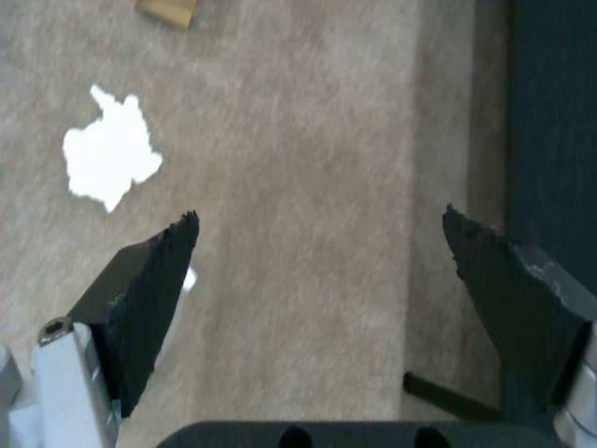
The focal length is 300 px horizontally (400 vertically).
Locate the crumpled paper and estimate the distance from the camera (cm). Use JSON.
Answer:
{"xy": [111, 152], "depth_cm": 38.6}

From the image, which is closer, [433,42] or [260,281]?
[260,281]

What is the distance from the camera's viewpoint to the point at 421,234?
1.833 feet

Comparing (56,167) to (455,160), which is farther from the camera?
(455,160)

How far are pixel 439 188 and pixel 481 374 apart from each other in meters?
0.281

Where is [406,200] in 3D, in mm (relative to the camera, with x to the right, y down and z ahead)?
(197, -33, 555)

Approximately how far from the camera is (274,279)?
0.456 metres

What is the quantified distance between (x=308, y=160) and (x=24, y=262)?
0.386 metres

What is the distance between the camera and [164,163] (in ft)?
1.382

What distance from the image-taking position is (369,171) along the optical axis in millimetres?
536

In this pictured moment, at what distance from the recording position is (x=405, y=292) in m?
0.535

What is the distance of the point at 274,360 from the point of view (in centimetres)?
44.3

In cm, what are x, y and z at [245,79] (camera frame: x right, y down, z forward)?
(-8.4, -17.0, 47.4)

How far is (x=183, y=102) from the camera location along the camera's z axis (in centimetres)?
43.8

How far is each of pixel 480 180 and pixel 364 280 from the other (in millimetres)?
318

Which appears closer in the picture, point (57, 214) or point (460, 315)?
point (57, 214)

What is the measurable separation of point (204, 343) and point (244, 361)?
0.058 m

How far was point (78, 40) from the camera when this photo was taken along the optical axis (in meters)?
0.401
